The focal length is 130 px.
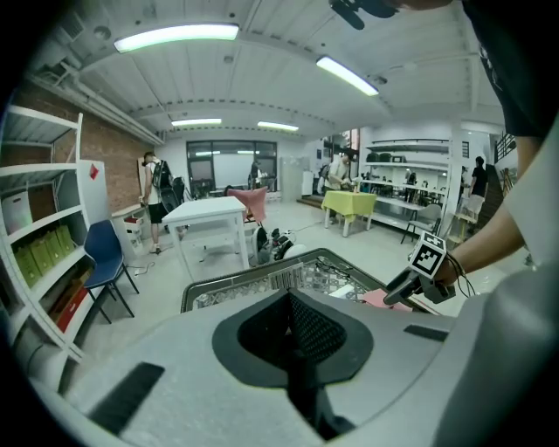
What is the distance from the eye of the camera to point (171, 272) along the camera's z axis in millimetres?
1296

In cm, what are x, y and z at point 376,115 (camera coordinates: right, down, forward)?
(239.4, -283.2, 245.1)

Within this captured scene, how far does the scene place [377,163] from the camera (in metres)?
2.40

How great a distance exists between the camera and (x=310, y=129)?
3.97 m

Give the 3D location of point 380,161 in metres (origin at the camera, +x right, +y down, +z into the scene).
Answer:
(2.169, -1.413, 2.473)

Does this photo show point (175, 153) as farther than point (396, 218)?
Yes

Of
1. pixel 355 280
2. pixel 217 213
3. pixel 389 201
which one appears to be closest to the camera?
pixel 355 280

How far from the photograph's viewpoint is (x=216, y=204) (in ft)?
3.60

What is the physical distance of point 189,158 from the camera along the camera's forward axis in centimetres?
376.0

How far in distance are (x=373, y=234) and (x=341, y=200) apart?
1.01 meters

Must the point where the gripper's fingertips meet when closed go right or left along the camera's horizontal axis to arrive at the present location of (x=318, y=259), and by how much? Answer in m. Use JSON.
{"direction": "right", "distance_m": 0.128}

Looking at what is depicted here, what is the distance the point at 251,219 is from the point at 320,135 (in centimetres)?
433.0

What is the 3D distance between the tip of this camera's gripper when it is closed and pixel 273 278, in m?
0.18

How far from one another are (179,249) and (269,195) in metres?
4.78

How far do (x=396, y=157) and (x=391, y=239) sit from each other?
1.74 m

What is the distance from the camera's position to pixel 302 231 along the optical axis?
249.6cm

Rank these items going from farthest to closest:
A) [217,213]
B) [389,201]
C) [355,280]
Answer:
[389,201] → [217,213] → [355,280]

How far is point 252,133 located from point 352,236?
15.848 feet

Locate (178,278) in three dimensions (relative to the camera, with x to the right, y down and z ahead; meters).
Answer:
(-1.244, 0.637, 1.234)

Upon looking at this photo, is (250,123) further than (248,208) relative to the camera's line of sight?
Yes

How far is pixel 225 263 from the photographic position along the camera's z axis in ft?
5.20

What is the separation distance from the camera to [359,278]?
43.6 centimetres

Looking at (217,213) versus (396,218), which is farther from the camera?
(396,218)

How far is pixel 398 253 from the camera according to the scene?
1.63 m

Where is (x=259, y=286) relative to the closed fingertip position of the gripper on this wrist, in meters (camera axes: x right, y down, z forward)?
(-0.094, 0.161, 0.309)

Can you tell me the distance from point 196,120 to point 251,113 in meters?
1.51

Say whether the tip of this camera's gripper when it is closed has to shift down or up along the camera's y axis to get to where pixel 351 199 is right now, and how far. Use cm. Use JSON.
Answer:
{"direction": "up", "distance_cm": 43.6}
